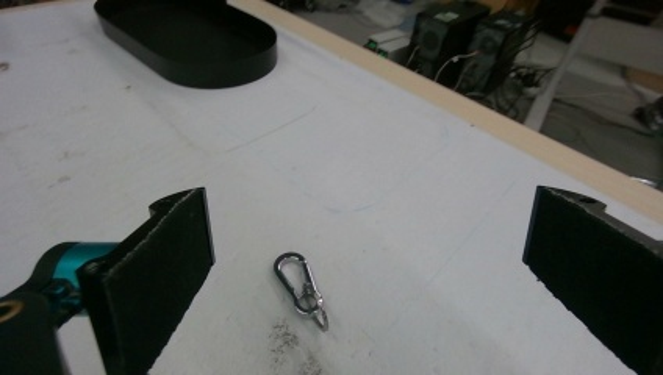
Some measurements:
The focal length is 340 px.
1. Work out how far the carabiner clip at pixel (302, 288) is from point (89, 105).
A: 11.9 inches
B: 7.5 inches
A
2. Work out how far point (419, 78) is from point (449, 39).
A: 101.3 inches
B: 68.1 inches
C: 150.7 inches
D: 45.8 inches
D
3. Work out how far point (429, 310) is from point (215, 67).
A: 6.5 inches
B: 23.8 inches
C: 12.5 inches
C
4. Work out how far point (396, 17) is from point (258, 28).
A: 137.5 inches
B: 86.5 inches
B
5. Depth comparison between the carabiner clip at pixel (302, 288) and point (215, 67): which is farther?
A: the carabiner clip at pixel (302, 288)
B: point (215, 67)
B
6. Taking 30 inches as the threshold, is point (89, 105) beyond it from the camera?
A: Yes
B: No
B
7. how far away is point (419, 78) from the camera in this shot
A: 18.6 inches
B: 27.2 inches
A
